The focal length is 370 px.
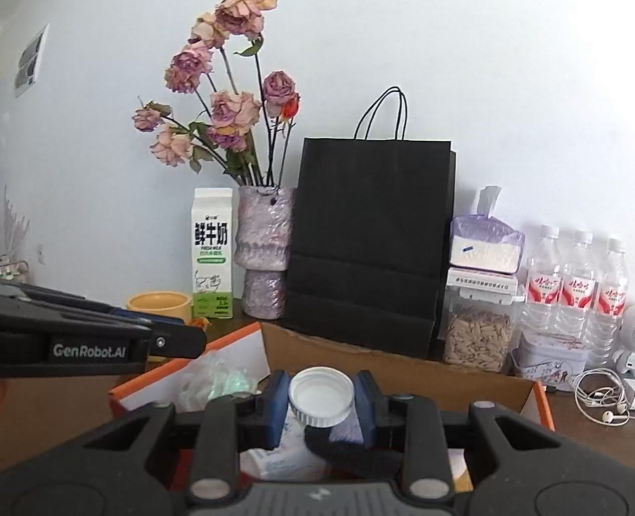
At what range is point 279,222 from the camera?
638 mm

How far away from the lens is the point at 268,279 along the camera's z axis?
668mm

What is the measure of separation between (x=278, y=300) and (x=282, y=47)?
53.9 centimetres

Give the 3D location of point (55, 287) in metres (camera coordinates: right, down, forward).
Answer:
(-1.105, 0.099, 1.289)

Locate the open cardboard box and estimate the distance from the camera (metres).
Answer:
(486,388), 0.335 metres

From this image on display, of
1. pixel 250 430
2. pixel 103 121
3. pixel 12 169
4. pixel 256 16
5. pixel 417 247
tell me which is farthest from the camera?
pixel 12 169

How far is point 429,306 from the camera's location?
52.8cm

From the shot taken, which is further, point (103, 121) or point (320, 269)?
point (103, 121)

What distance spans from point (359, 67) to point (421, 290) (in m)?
0.439

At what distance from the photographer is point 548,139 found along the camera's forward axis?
0.520m

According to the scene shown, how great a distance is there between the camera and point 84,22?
1083 mm

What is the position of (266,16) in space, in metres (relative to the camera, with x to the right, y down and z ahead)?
(-0.118, -0.562, 0.724)

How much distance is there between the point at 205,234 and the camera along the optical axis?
63.3 cm

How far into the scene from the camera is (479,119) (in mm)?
570

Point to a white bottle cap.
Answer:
[321, 396]

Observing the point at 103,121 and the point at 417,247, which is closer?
the point at 417,247

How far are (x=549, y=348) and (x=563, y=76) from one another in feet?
1.516

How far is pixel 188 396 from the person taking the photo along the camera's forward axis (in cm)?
27.4

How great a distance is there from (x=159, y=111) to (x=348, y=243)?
46.1cm
